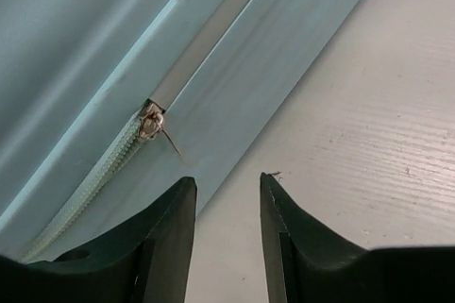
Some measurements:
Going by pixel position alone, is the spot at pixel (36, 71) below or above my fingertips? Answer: above
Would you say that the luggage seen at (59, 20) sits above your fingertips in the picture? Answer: yes
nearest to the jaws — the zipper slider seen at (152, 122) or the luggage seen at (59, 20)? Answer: the zipper slider
